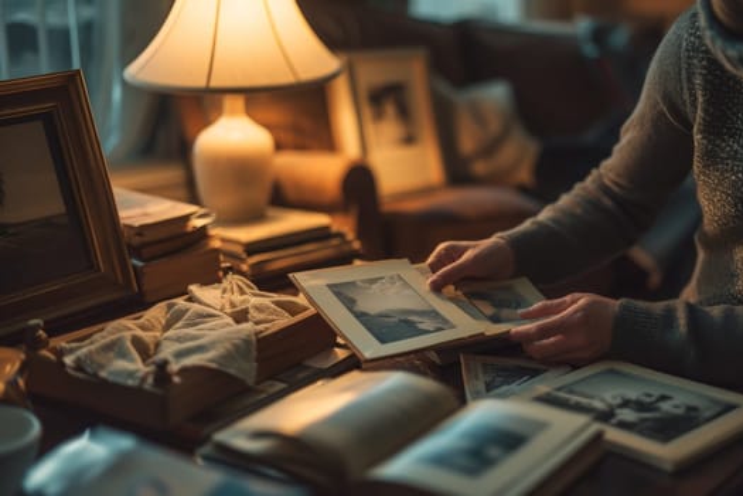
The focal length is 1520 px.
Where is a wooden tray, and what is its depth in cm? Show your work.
Location: (179, 391)
Edge pixels: (29, 391), (331, 343)
Apparent span = sqrt((331 - 29)**2 + (391 - 343)**2) = 306 px
Actual span ~ 31.0 cm
Distance = focal length * actual span / apparent span = 1520 * 31.0 / 306 = 154.0 cm
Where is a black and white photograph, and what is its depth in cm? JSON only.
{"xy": [653, 411], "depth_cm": 150.4}
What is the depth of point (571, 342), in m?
1.595
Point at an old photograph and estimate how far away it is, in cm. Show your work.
Location: (638, 404)
Edge pixels: (539, 396), (733, 408)
Apparent span = sqrt((733 - 539)**2 + (408 - 396)**2) = 194 px
Actual span ~ 19.4 cm
Distance = focal length * actual span / apparent span = 1520 * 19.4 / 194 = 152.0 cm
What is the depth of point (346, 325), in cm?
161.7
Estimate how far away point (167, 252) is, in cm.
183.8
